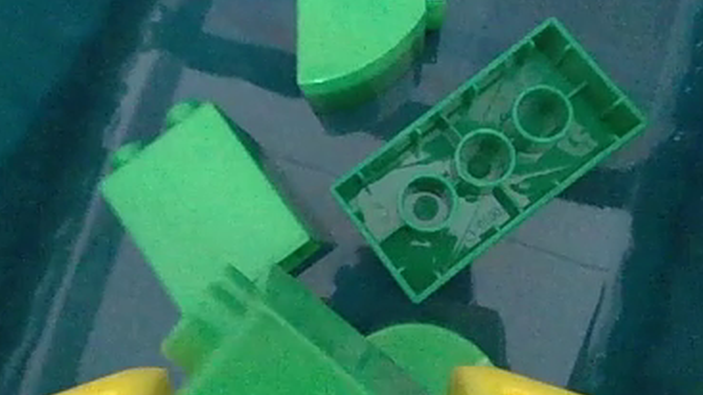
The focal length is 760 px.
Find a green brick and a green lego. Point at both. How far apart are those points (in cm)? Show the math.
Green brick: at (196, 198), depth ≈ 16.3 cm
Green lego: at (541, 116), depth ≈ 16.8 cm
Difference in the image plane ≈ 7.9 cm
Depth difference = 16.8 - 16.3 = 0.5 cm
Distance = √(difference in the image plane² + depth difference²) = √(7.9² + 0.5²) = 7.9 cm
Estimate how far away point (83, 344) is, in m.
0.192
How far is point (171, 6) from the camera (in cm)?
20.4
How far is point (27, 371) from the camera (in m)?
0.191
